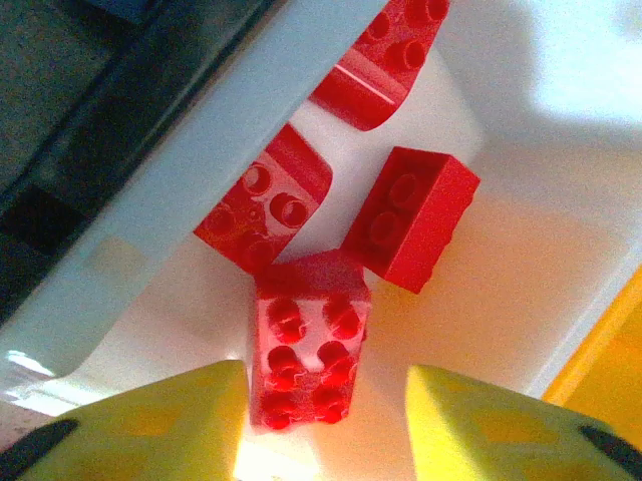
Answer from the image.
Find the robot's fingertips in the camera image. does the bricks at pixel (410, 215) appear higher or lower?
higher
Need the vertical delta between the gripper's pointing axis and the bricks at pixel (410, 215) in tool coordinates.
22 millimetres up
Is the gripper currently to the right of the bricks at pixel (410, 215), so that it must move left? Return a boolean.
false
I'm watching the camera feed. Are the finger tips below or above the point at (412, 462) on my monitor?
above
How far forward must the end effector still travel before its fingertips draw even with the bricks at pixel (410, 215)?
51 millimetres
